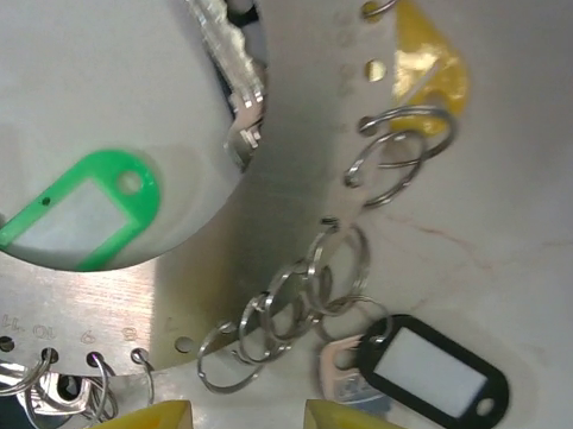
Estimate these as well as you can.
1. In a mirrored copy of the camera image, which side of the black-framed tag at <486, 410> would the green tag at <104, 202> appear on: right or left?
right
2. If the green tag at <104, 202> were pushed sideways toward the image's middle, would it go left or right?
right
